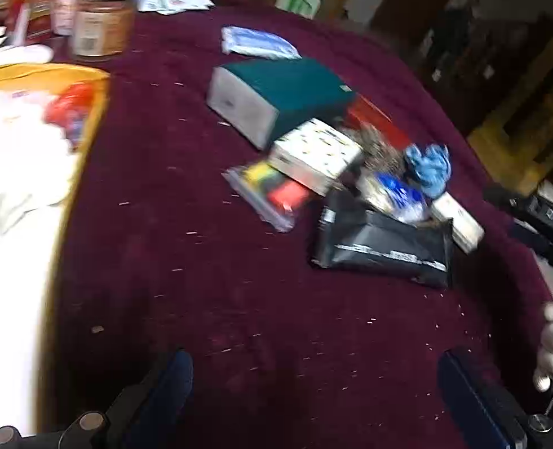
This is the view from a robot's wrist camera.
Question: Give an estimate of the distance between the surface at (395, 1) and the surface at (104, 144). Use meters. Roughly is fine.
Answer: Roughly 4.92 m.

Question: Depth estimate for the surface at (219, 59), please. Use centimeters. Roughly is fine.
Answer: Roughly 43 cm.

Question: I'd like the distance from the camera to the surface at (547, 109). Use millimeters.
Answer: I'd say 1559 mm.

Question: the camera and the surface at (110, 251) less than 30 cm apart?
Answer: Yes

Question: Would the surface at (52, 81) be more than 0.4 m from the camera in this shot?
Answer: No

